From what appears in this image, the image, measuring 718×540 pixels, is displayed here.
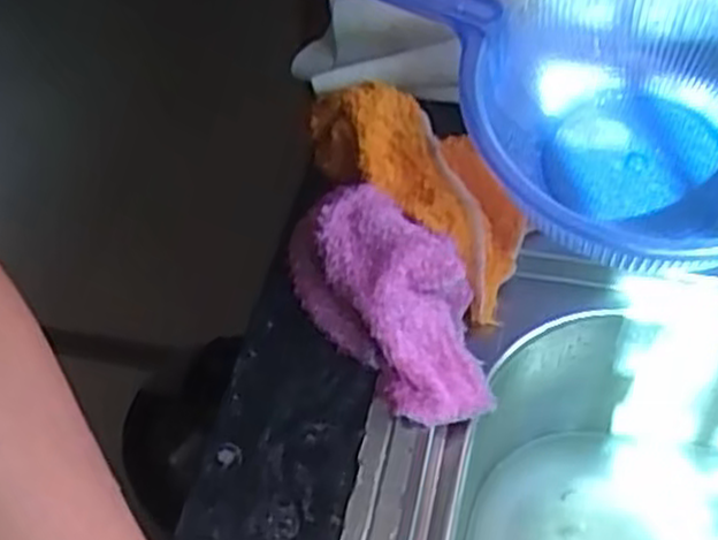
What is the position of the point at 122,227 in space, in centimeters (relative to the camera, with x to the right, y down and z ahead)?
(-30.1, -5.4, 118.9)

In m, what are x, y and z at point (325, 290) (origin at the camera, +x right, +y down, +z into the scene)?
(-0.020, 0.012, 0.550)

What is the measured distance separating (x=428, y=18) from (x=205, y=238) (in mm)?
573

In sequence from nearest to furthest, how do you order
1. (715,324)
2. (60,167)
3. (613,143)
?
(715,324), (613,143), (60,167)

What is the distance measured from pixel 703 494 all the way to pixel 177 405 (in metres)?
0.71

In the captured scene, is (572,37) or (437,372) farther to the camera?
(572,37)

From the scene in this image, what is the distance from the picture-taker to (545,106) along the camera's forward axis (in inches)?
26.27

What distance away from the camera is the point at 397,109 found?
60.9 cm

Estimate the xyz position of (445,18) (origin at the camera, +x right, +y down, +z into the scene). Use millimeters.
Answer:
(56, -160, 593)

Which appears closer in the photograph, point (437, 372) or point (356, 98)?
point (437, 372)

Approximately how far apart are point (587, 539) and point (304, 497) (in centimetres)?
26.0

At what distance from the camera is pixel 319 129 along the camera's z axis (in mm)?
642

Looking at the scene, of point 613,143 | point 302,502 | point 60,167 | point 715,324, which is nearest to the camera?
point 302,502

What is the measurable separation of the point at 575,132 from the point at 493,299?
0.508 feet

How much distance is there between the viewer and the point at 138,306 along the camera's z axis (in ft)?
4.13

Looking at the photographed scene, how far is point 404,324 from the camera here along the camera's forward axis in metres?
0.52

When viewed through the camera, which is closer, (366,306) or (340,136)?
(366,306)

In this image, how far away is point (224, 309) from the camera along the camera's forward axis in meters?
1.19

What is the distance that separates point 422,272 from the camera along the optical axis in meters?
0.53

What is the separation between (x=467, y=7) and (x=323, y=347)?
0.763ft

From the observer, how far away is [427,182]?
0.59m

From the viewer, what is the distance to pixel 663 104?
65.4 centimetres

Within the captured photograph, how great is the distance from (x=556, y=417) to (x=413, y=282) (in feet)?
0.68
